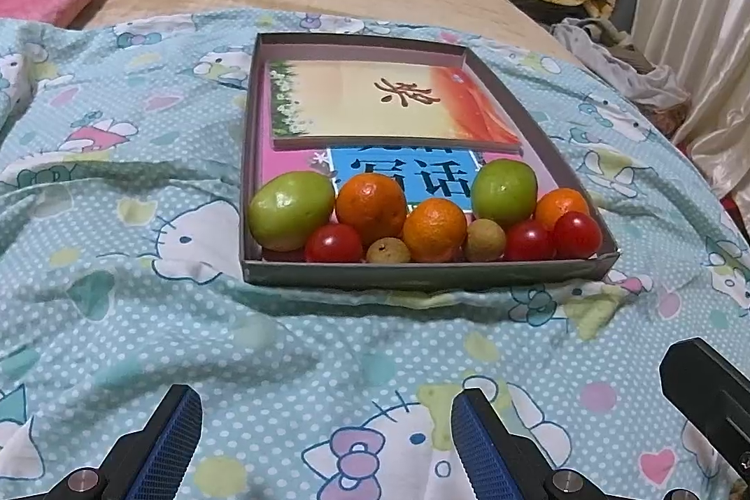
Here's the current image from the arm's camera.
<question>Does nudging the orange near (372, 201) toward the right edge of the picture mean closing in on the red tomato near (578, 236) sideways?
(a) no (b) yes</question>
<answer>b</answer>
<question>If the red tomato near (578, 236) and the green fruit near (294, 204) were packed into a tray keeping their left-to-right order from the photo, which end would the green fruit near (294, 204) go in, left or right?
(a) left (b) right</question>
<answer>a</answer>
